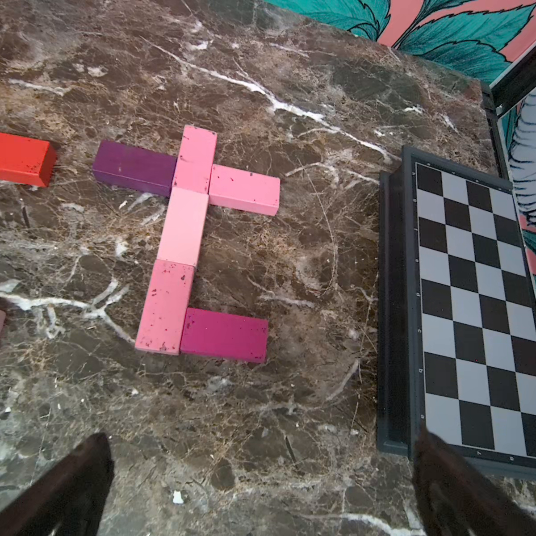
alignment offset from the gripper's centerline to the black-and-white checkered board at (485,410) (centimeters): right 16.5, then down 9.3
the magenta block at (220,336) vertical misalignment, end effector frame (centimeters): down 4.4
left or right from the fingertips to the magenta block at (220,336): left
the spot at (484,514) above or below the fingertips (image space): below
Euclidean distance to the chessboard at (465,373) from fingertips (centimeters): 20.3
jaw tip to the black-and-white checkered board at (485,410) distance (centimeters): 21.2
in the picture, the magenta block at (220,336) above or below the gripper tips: above
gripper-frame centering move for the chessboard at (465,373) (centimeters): right 15.3, then down 7.4
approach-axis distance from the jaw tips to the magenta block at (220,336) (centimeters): 11.1
